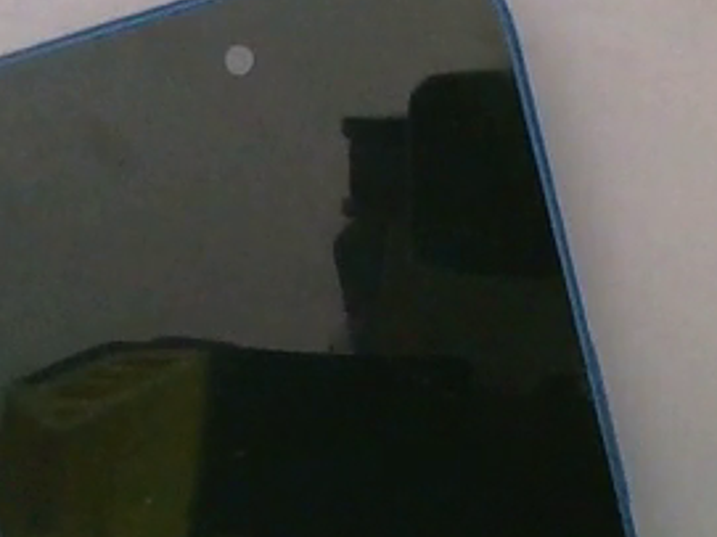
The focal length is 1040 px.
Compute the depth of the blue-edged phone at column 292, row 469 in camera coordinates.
roughly 0.12 metres

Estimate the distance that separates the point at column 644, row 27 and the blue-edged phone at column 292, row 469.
roughly 0.06 metres

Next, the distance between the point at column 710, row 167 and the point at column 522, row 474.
roughly 0.04 metres

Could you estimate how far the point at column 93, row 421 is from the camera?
roughly 0.12 metres

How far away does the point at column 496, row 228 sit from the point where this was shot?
roughly 0.11 metres

